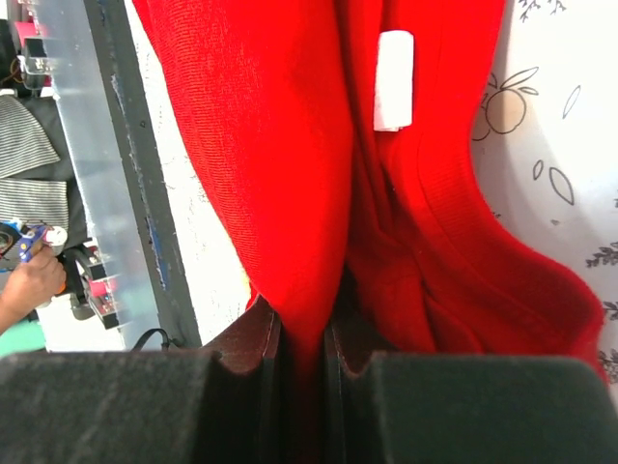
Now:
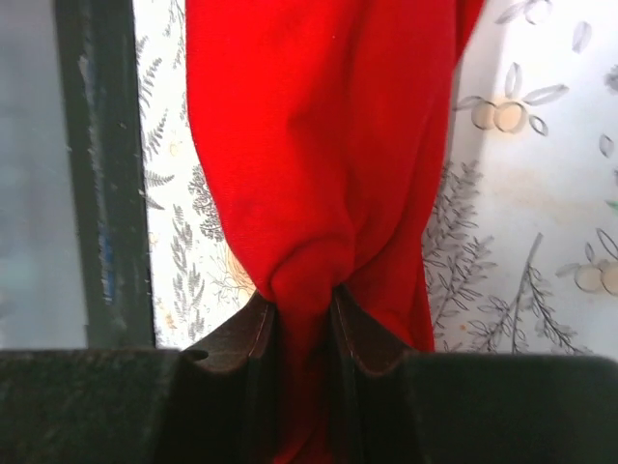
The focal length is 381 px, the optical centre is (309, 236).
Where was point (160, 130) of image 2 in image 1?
[163, 118]
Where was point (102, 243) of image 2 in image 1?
[151, 234]
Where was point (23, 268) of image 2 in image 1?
[118, 272]
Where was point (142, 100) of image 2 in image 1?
[149, 96]
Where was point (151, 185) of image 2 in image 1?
[167, 171]
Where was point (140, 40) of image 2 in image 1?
[138, 44]
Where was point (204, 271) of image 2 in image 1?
[210, 239]
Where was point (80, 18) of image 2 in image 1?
[107, 43]
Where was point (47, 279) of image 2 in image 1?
[131, 278]
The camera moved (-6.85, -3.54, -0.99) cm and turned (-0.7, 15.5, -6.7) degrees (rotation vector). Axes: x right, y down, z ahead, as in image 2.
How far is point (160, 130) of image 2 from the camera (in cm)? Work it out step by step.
In image 1: (163, 118)
Lens distortion: small
With the camera's turn undone = (163, 118) rotated by (0.7, -15.5, 6.7) degrees = (45, 69)
Disparity in x = 45 − 160 = -115 px
Pixels from centre = 45 − 309 = -264 px
Depth = (focal length × move right − pixels from centre × move ahead) / disparity = (381 × (-6.85) − (-264) × (-0.99)) / (-115) = (-2609.85 − 261.36) / (-115) = -2871.21 / (-115) = 25.0 cm
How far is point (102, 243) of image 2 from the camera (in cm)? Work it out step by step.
In image 1: (151, 234)
Lens distortion: small
With the camera's turn undone = (151, 234) rotated by (0.7, -15.5, 6.7) degrees = (13, 200)
Disparity in x = 13 − 102 = -89 px
Pixels from centre = 13 − 309 = -296 px
Depth = (focal length × move right − pixels from centre × move ahead) / disparity = (381 × (-6.85) − (-296) × (-0.99)) / (-89) = (-2609.85 − 293.04) / (-89) = -2902.89 / (-89) = 32.6 cm
